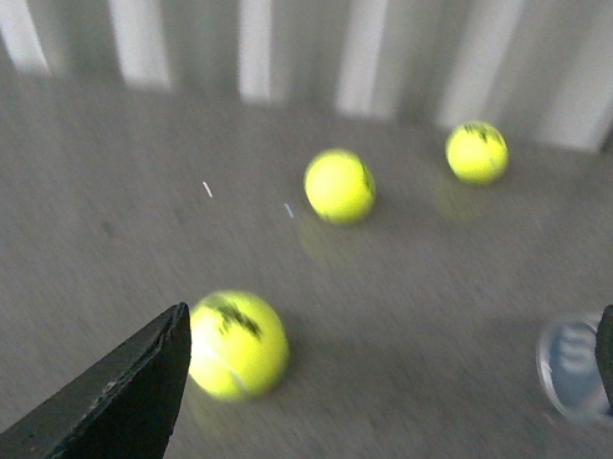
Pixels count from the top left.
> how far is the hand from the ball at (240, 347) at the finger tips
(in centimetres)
22.3 cm.
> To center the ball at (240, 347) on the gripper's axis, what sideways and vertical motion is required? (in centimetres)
7.2 cm to the left; 15.0 cm down.
